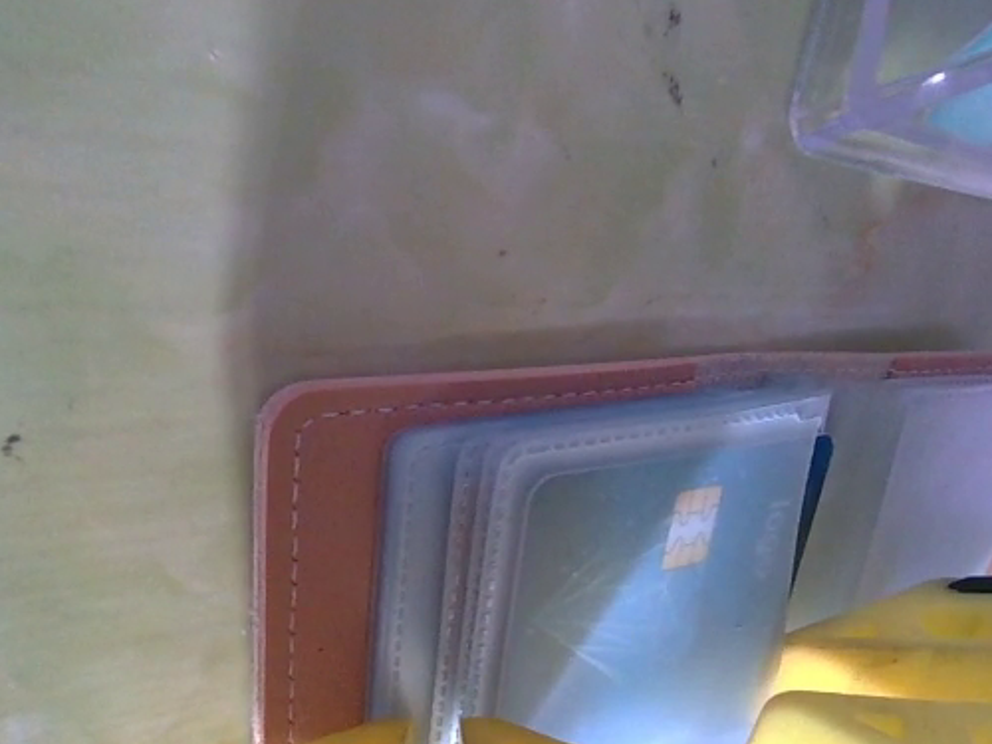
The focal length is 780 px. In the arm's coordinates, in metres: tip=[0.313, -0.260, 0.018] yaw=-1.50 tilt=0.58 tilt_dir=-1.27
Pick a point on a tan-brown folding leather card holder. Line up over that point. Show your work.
Tan-brown folding leather card holder: pixel (316, 564)
Spot straight below the gripper: (433, 707)
Gap right in the picture ≈ -0.013 m
Gap up in the picture ≈ 0.022 m
Picture right, in the arm's axes = (cos(yaw), sin(yaw)) = (cos(-1.50), sin(-1.50)) = (0.071, -0.997)
Picture up, in the arm's axes = (-sin(yaw), cos(yaw)) = (0.997, 0.071)
Move = gap right * picture right + gap up * picture up = -0.013 * (0.071, -0.997) + 0.022 * (0.997, 0.071) = (0.021, 0.015) m
Goal = tip + move = (0.313, -0.260) + (0.021, 0.015) = (0.334, -0.245) m
Length of the move = sqrt(0.021^2 + 0.015^2) = 0.026 m
Lined up to begin with (within 0.02 m)? 0.026 >= 0.02, so no
